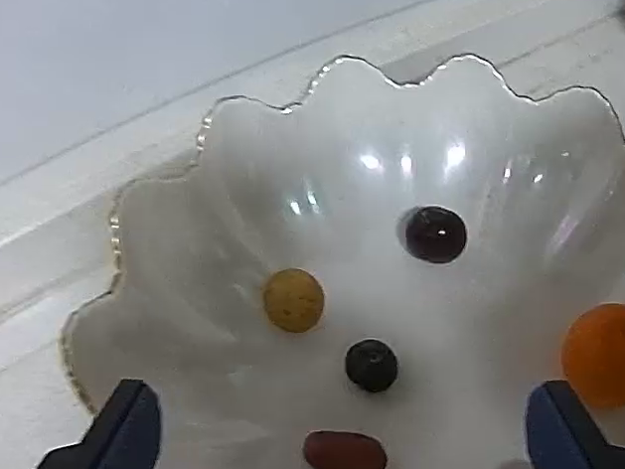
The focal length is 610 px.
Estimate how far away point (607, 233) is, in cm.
27.6
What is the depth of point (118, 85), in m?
0.253
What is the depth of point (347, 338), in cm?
26.6
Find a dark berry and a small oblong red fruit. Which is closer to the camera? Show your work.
Dark berry: pixel (435, 233), depth ≈ 27.7 cm
Small oblong red fruit: pixel (347, 457), depth ≈ 21.9 cm
Depths: 21.9 < 27.7
Closer to the camera: small oblong red fruit
